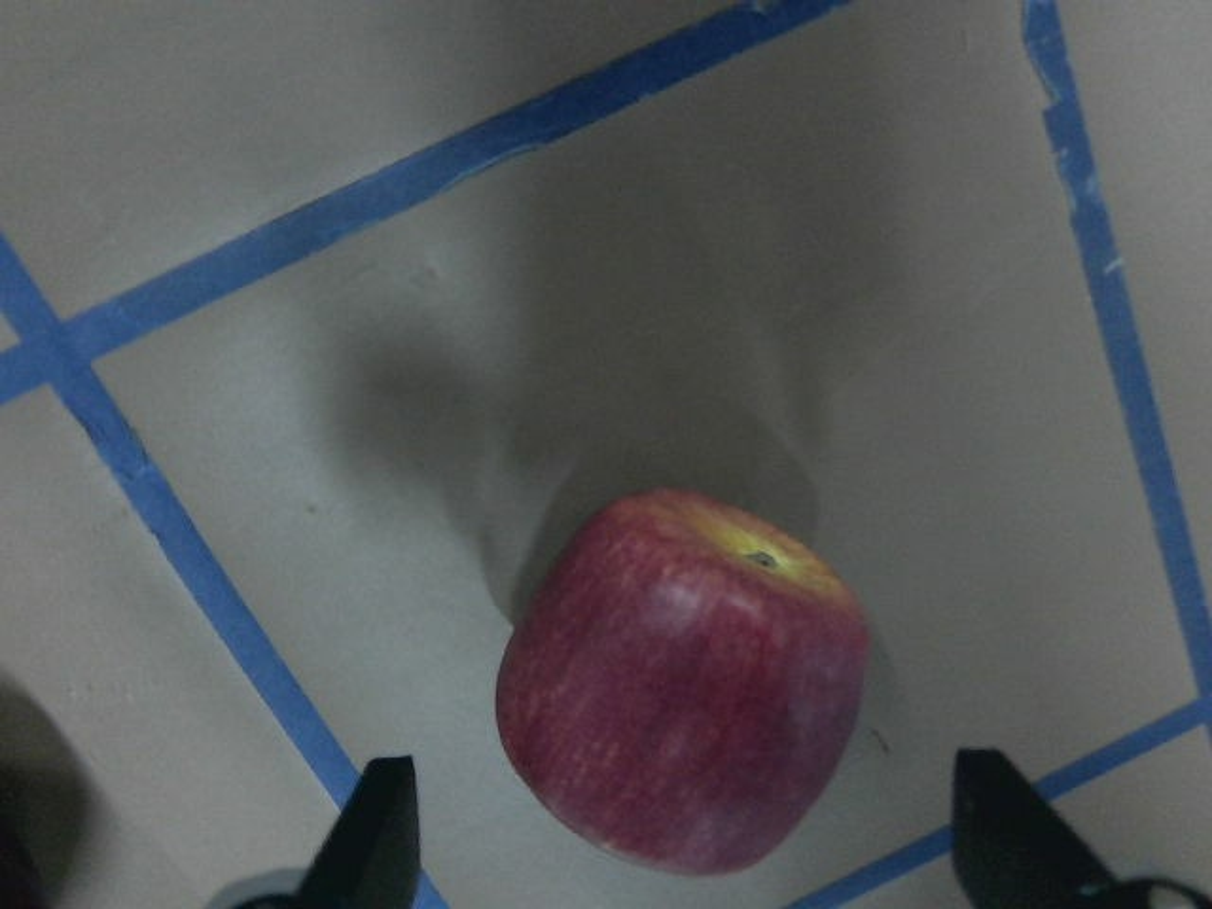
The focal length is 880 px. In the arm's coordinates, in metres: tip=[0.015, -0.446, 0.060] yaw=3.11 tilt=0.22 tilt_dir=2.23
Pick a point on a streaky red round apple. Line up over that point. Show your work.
Streaky red round apple: pixel (678, 682)
Spot straight below the gripper: (665, 733)
Gap right in the picture ≈ 0.004 m
Gap up in the picture ≈ 0.010 m
Picture right, in the arm's axes = (cos(yaw), sin(yaw)) = (cos(3.11), sin(3.11)) = (-1.000, 0.032)
Picture up, in the arm's axes = (-sin(yaw), cos(yaw)) = (-0.032, -1.000)
Move = gap right · picture right + gap up · picture up = 0.004 · (-1.000, 0.032) + 0.010 · (-0.032, -1.000) = (-0.004, -0.010) m
Target = tip + move = (0.015, -0.446) + (-0.004, -0.010) = (0.011, -0.456) m
Length of the move = √((-0.004)² + (-0.010)²) = 0.011 m
Lined up before the move (within 0.02 m)? 0.011 < 0.02, so yes
